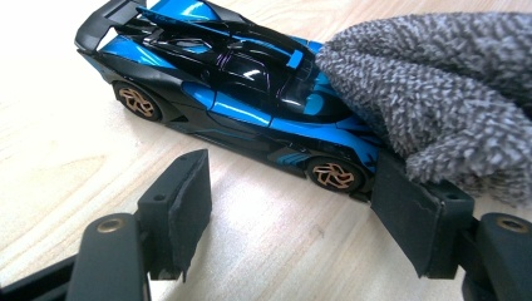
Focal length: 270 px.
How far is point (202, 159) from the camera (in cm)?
8.7
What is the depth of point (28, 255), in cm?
9.3
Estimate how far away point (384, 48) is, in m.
0.091
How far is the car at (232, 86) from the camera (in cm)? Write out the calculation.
Actual size ≈ 5.2 cm
Edges: (212, 141), (257, 25)
Size in pixels = √((257 - 212)² + (141 - 25)²) = 124 px
Distance = focal length · actual size / size in pixels = 270 · 5.2 / 124 = 11.3 cm
